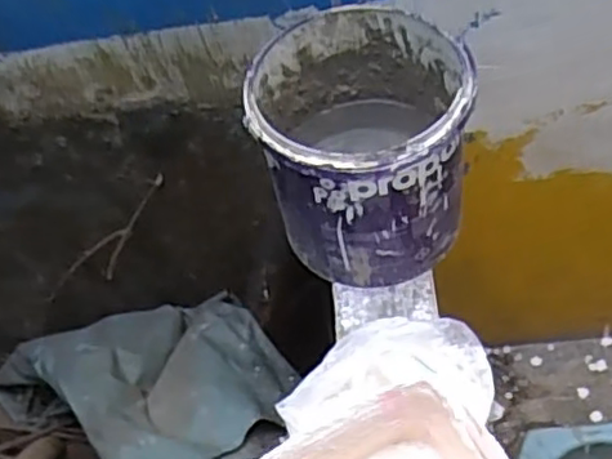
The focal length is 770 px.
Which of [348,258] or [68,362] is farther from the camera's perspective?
[68,362]

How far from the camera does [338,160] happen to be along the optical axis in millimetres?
581

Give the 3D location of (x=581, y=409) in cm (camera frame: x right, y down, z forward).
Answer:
(49.5, 32.3, 135.9)

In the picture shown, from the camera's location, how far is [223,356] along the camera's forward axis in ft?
3.46

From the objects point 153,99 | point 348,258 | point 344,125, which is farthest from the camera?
point 153,99

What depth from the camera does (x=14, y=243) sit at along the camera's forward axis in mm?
1168

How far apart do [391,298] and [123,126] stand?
1.448ft

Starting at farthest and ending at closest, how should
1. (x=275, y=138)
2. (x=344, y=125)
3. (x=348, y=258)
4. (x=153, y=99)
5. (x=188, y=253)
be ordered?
(x=188, y=253) → (x=153, y=99) → (x=344, y=125) → (x=348, y=258) → (x=275, y=138)

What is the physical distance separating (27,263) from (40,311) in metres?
0.17

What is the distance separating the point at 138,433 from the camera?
35.25 inches

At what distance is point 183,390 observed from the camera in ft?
3.30

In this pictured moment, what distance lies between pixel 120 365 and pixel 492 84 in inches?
23.81

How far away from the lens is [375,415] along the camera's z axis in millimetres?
340

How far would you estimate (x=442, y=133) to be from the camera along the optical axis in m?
0.58

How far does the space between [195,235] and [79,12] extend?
1.407 feet

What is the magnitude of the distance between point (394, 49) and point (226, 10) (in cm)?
22.2

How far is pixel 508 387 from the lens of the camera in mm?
1432

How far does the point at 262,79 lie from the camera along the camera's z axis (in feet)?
2.19

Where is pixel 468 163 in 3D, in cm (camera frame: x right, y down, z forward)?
(21.8, -8.9, 102.6)

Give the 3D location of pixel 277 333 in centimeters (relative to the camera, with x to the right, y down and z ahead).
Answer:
(-4.0, 14.8, 111.2)

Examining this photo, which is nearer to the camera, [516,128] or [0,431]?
[516,128]

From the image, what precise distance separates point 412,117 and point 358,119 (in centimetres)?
5.5
